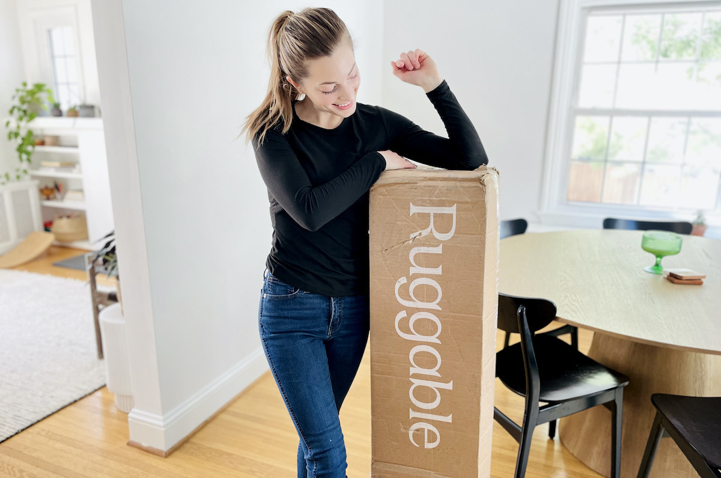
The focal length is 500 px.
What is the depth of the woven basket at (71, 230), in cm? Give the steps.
Edge pixels: (50, 228), (87, 228)
Real size ≈ 37.1 cm
Size in the image = 87 - 50 = 37 px
Distance from the camera = focal length × real size / size in the image = 500 × 37.1 / 37 = 501.4 cm
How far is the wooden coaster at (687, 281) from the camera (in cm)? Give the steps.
Edge pixels: (666, 277), (703, 283)
Real size ≈ 14.4 cm
Size in the image = √((703 - 666)² + (283 - 277)²) = 37 px
Distance from the camera = focal length × real size / size in the image = 500 × 14.4 / 37 = 194.6 cm
